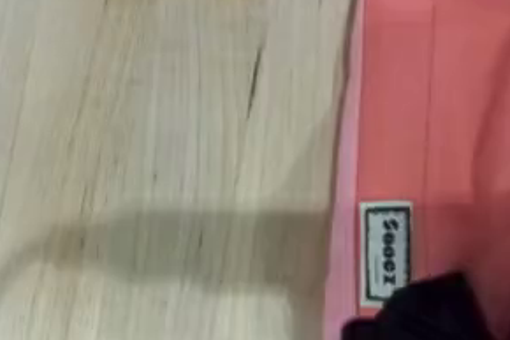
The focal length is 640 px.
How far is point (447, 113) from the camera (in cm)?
21.5
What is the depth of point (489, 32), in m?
0.199
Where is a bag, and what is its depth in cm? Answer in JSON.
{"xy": [498, 0], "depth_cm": 19.8}
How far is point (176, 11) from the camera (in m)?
0.269
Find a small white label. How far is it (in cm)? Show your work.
Position in the image: (386, 217)
Opposite edges: (361, 253), (410, 253)
Apparent size = 410 - 361 = 49 px
Actual size ≈ 1.8 cm
Depth = focal length × actual size / apparent size = 640 × 1.8 / 49 = 23.5 cm
